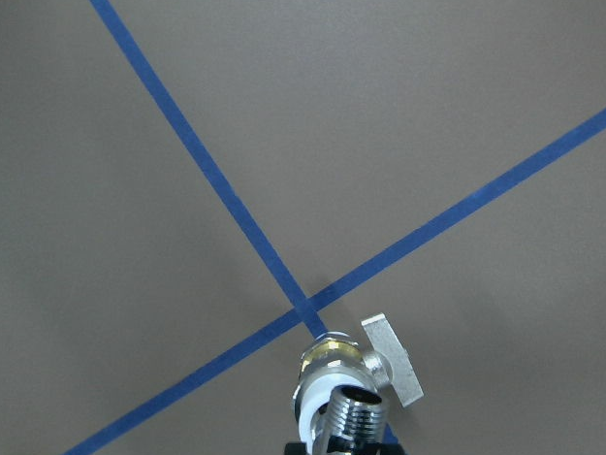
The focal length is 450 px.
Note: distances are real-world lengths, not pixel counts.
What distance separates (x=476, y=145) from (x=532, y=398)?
157 mm

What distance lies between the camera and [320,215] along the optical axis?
27.5 cm

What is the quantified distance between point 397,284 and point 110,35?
0.236 meters

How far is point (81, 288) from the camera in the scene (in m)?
0.288

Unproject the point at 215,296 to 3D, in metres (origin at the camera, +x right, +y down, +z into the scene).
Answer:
(-0.055, 0.043, 0.282)

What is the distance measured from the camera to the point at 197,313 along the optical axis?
0.283 metres

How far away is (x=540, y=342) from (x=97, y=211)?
285 mm

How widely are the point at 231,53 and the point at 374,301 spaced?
0.176 m

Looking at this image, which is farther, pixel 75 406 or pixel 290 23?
pixel 75 406

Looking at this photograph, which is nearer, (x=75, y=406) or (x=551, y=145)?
(x=551, y=145)

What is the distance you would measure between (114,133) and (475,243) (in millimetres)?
233

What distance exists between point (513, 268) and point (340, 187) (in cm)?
11.4

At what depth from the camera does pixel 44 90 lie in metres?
0.284

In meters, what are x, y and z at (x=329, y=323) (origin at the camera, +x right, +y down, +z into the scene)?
(0.016, 0.059, 0.277)

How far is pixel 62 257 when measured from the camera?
288mm

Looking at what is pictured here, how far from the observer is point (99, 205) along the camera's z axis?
28.5 cm

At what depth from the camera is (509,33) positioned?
0.262 meters

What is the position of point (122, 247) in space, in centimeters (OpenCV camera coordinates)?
(-11.5, 1.3, 28.5)

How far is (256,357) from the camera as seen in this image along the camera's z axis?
282mm

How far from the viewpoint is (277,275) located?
278 millimetres

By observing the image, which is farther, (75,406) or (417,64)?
(75,406)
